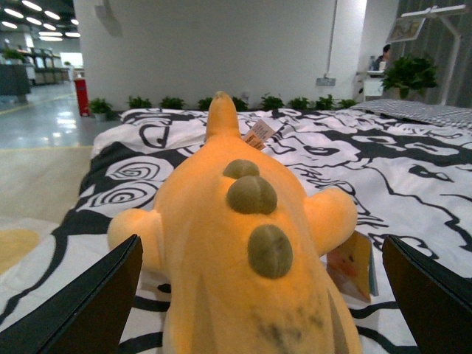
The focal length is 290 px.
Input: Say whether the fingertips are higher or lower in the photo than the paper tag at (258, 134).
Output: lower
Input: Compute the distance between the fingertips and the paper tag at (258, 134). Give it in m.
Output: 0.207 metres
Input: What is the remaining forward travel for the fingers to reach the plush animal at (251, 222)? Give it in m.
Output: 0.018 metres
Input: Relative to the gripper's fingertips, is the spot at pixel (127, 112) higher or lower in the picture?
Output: higher
